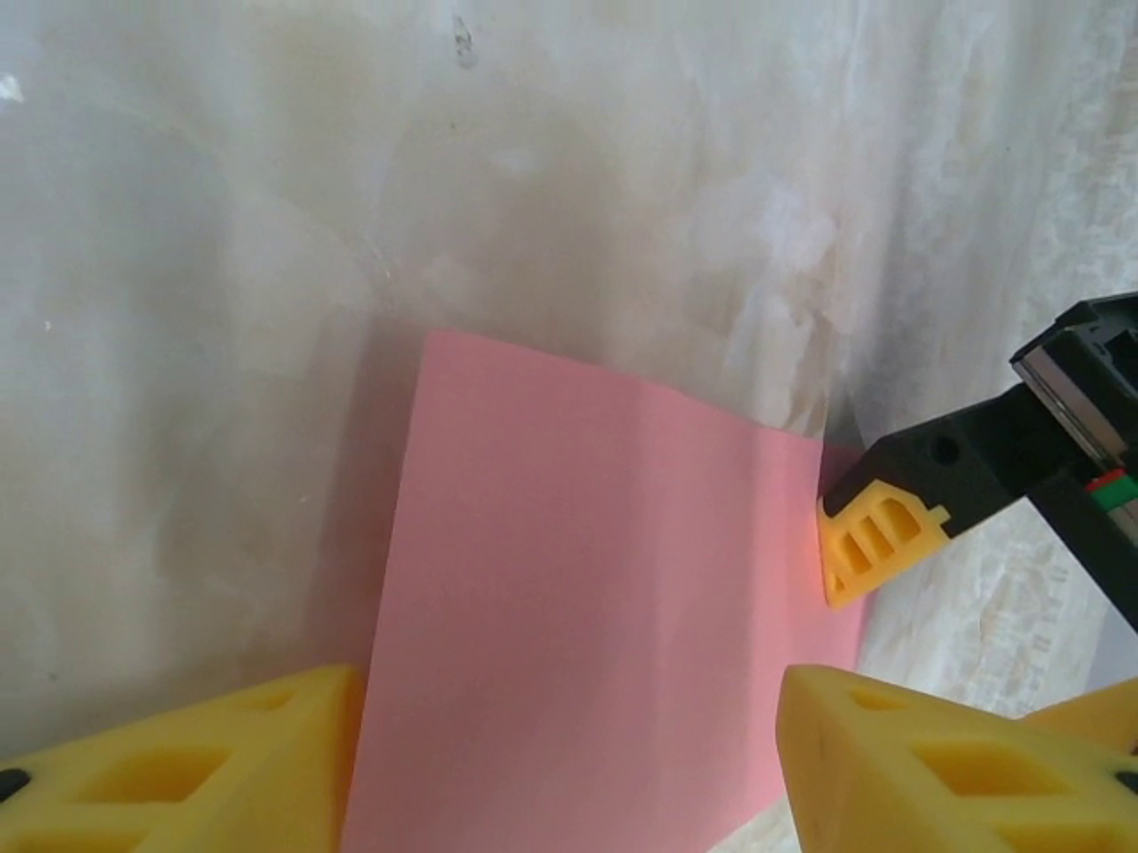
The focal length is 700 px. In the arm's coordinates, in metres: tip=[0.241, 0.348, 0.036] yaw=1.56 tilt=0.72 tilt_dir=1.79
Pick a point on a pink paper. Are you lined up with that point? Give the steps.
Pink paper: at (601, 587)
Spot straight below the gripper: (464, 614)
Offset right in the image ≈ 0.030 m
Offset up in the image ≈ -0.006 m (as if seen from straight overhead; perspective puts the point's pixel above the landing spot)
Image right, in the arm's axes = (cos(yaw), sin(yaw)) = (cos(1.56), sin(1.56)) = (0.011, 1.000)
Image up, in the arm's axes = (-sin(yaw), cos(yaw)) = (-1.000, 0.011)
Move = offset right × image right + offset up × image up = 0.030 × (0.011, 1.000) + (-0.006) × (-1.000, 0.011) = (0.006, 0.030) m
Target = tip + move = (0.241, 0.348) + (0.006, 0.030) = (0.247, 0.378) m
Length of the move = √(0.006² + 0.030²) = 0.031 m
Lined up (within 0.02 m)? 0.031 ≥ 0.02, so no
